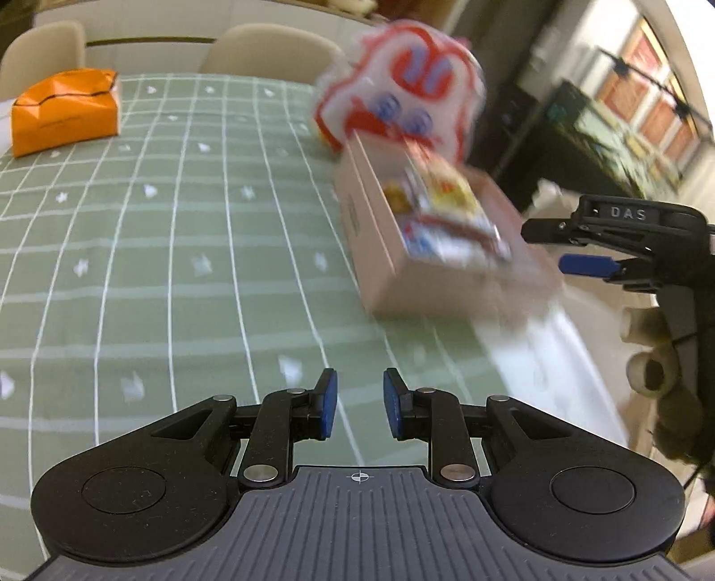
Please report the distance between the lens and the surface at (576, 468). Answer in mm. about 53 mm
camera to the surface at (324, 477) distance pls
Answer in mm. about 60 mm
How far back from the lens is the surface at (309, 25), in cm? about 93 cm
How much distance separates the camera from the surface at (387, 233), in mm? about 244 mm
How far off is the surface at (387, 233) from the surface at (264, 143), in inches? about 10 in
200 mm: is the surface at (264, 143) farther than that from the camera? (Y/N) Y
